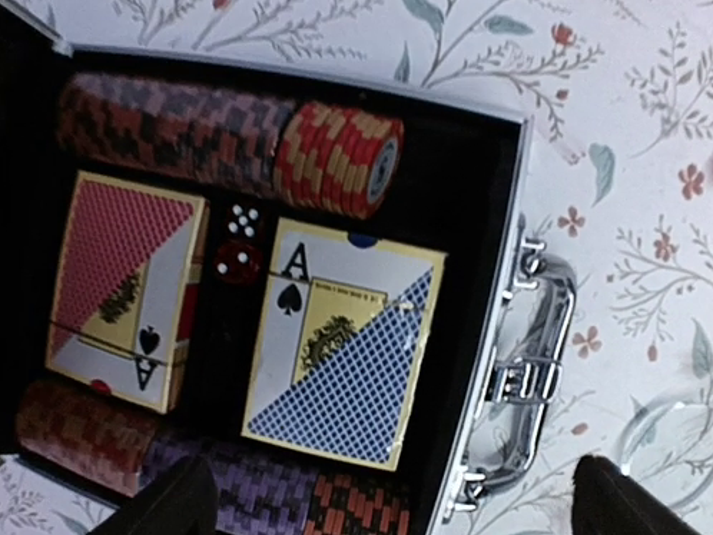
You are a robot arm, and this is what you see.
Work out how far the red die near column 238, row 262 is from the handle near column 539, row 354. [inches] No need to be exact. It comes to 5 inches.
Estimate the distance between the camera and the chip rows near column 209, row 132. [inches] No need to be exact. The camera is 6 inches from the chip rows near column 209, row 132.
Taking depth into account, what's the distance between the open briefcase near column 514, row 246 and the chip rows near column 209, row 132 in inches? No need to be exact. I'd say 5 inches.
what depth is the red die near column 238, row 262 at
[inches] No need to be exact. It's 7 inches away.
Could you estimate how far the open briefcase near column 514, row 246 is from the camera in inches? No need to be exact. Its depth is about 7 inches.
